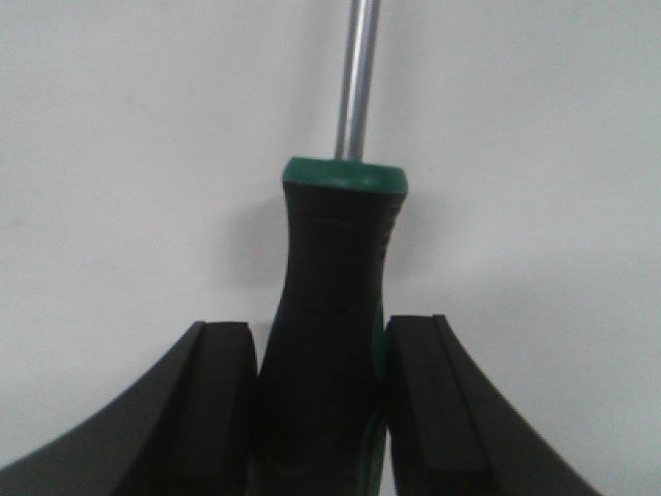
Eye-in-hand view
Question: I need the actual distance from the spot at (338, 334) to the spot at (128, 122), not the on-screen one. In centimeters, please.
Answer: 8.5 cm.

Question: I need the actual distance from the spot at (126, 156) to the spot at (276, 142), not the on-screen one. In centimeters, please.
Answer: 4.1 cm.

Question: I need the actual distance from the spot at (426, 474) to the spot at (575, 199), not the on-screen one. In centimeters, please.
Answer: 10.0 cm.

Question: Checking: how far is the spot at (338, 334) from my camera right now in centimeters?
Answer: 9.8 cm.

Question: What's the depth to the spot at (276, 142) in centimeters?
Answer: 13.9 cm.

